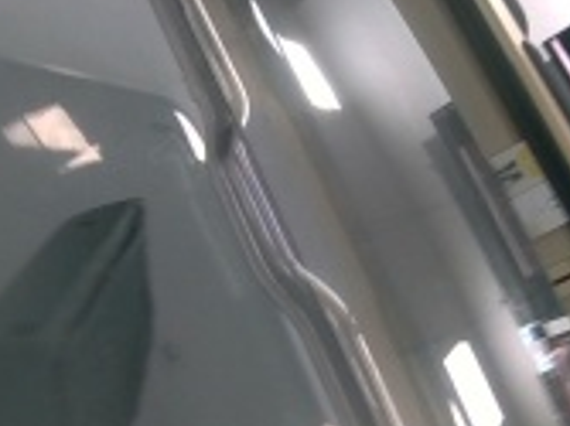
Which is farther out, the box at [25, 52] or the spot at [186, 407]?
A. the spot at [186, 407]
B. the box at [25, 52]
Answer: B
